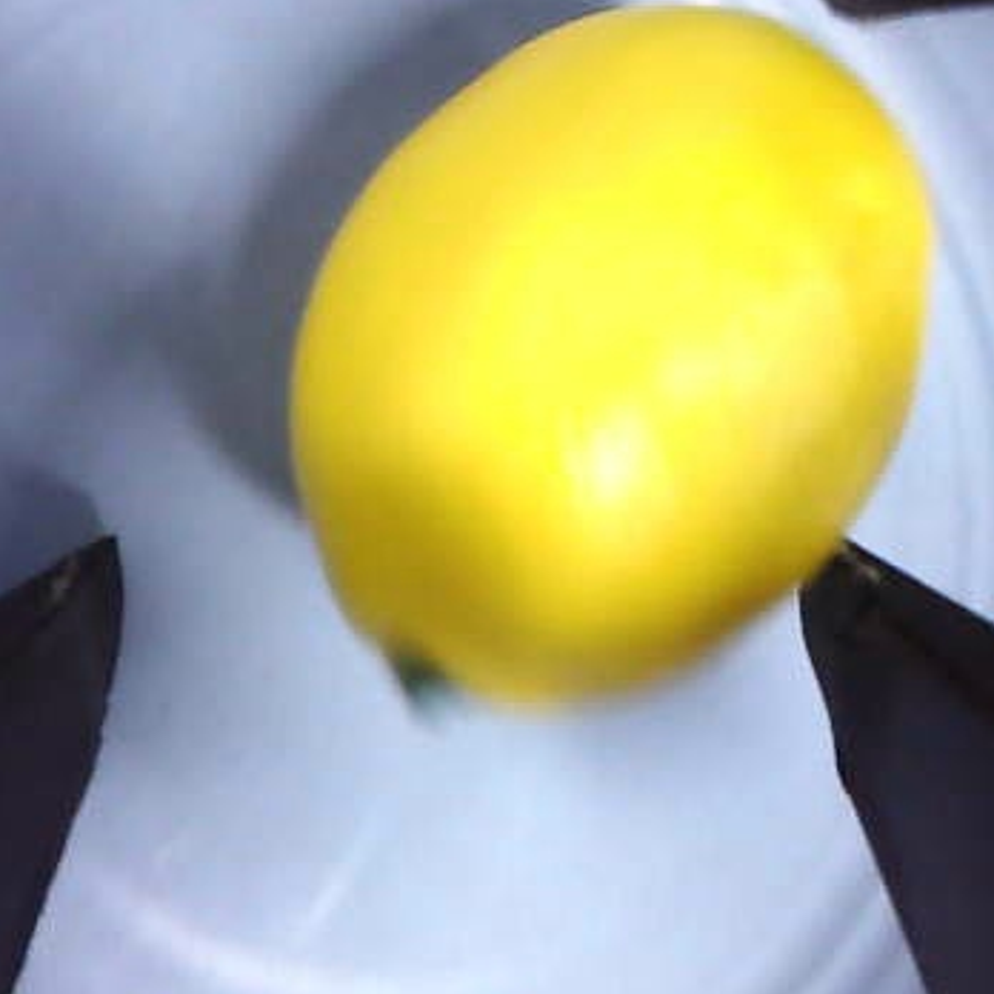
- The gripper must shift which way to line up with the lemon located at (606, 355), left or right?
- right
